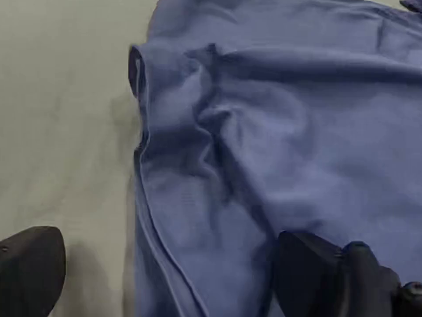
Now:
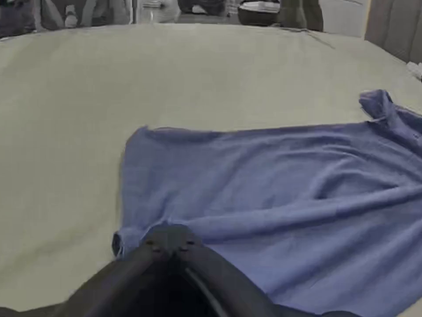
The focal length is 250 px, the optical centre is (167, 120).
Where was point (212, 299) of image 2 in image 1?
on the gripper
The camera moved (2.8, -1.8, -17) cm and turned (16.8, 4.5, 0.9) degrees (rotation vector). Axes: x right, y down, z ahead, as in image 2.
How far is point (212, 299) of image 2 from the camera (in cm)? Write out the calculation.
Match in image 1: it moves with the camera, so can't triangulate
Depth by eye ≈ 6.5 cm
